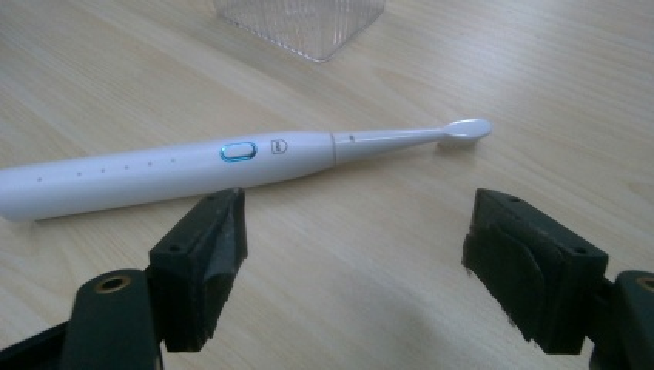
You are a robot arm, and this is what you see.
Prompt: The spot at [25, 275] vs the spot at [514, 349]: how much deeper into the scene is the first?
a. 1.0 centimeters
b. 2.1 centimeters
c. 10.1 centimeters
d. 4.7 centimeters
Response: b

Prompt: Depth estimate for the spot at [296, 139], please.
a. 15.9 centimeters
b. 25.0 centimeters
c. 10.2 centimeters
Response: a

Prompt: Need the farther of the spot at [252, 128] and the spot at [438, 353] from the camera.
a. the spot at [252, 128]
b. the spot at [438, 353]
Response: a

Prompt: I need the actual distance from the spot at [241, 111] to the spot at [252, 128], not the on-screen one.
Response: 1.5 centimeters.

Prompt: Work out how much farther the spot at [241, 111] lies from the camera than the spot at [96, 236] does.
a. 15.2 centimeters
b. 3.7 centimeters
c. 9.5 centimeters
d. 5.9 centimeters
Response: b

